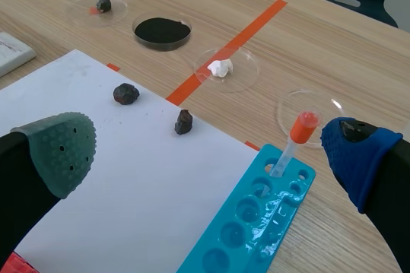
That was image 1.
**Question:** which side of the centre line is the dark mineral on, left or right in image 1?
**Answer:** Left

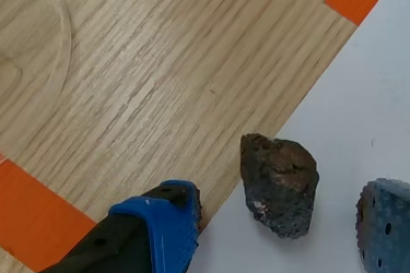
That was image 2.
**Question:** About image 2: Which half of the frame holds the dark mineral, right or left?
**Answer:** Right

